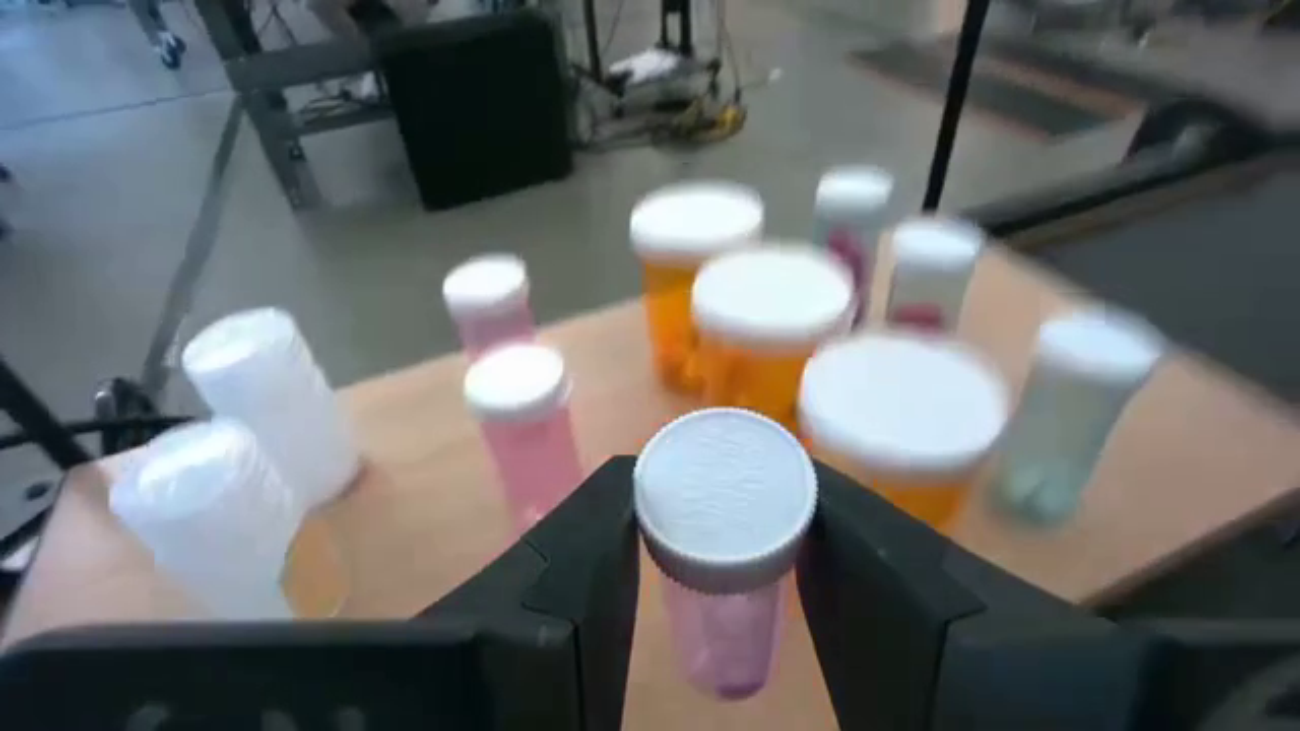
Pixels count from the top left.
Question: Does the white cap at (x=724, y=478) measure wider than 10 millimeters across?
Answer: yes

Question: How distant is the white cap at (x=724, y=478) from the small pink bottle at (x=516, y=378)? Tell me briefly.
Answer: Straight line: 94 millimeters.

